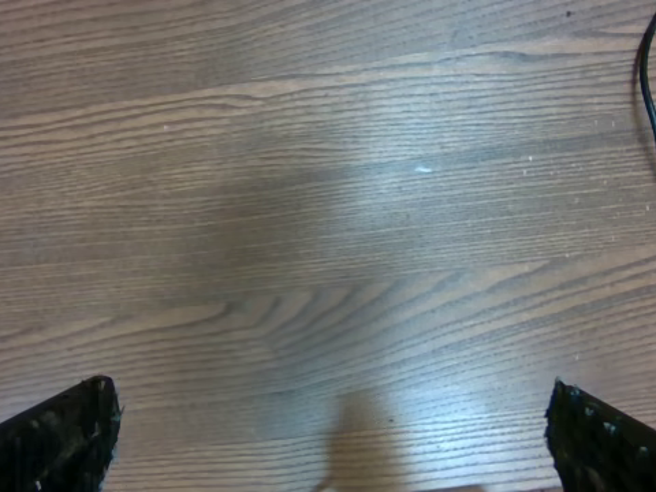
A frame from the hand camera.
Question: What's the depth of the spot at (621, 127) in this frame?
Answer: Its depth is about 32.1 centimetres.

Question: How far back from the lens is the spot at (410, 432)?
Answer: Estimated at 36.3 centimetres.

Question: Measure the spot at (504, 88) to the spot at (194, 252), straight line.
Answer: About 26.4 centimetres apart.

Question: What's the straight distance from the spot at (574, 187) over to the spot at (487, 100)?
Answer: roughly 9.4 centimetres

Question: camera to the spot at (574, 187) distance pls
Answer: The camera is 32.9 centimetres from the spot at (574, 187).

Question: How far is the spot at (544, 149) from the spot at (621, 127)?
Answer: Roughly 5.8 centimetres in a straight line.

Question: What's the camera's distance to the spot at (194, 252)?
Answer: Close to 34.8 centimetres.

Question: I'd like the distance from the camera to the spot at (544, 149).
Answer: Around 32.6 centimetres.

